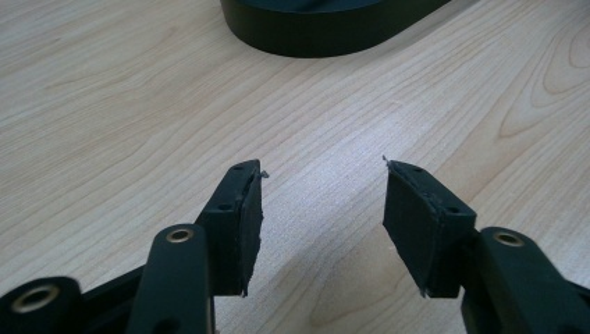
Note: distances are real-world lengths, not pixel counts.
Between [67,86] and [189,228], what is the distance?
198mm

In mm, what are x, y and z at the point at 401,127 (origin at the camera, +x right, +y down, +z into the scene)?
(57, -21, 161)

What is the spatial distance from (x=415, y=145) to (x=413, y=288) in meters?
0.071

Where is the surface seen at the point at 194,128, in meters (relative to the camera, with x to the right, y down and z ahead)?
(-0.058, -0.022, 0.173)

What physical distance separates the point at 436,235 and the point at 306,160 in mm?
90

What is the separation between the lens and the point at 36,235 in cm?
14.3

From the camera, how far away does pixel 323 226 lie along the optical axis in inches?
5.28

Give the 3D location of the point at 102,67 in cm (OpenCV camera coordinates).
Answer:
(-13.7, -7.1, 21.3)

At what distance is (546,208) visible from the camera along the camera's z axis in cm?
13.0

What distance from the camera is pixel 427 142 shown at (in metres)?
0.154

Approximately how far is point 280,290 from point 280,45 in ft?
0.493

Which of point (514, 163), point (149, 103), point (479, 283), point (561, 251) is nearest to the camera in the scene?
point (479, 283)

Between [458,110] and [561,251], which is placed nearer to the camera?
[561,251]

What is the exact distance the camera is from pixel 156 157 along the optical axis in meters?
0.163

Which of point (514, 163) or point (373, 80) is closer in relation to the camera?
point (514, 163)

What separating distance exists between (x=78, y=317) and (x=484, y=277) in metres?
0.081

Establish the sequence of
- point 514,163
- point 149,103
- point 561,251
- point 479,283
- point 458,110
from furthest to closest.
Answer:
point 149,103, point 458,110, point 514,163, point 561,251, point 479,283

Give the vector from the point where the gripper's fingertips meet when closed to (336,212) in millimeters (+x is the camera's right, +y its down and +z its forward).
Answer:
(9, 13, 24)

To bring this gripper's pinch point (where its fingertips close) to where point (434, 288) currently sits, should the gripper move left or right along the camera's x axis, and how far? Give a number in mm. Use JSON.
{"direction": "right", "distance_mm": 25}

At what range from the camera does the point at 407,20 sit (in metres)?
0.203

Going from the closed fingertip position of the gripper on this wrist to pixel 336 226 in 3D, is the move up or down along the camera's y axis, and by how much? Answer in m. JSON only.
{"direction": "down", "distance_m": 0.019}

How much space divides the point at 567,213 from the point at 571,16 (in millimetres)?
156

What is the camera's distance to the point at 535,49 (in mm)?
186

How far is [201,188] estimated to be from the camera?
0.493ft

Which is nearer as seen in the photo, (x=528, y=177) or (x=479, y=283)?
(x=479, y=283)

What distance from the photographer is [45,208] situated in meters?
0.152

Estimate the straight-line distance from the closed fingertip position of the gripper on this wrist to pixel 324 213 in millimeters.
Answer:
28
